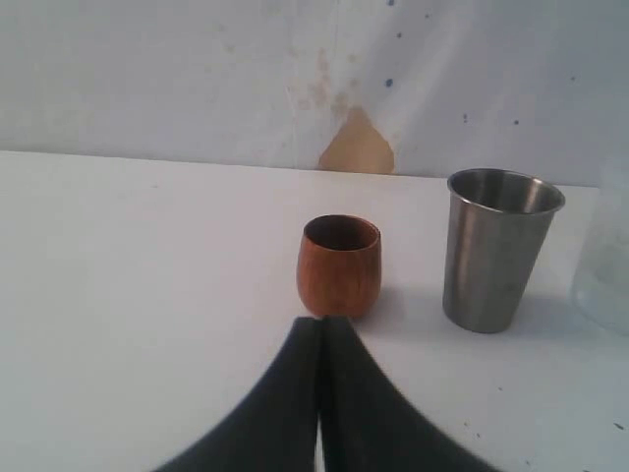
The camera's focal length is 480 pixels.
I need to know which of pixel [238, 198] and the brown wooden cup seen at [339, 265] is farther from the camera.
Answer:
Pixel [238, 198].
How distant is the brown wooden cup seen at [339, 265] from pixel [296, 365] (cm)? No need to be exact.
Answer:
29 centimetres.
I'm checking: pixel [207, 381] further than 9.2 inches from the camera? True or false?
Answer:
True.
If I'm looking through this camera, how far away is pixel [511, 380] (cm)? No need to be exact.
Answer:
36 centimetres.
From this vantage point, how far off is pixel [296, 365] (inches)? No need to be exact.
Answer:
4 inches.
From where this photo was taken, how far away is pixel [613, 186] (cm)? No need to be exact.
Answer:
39 centimetres.
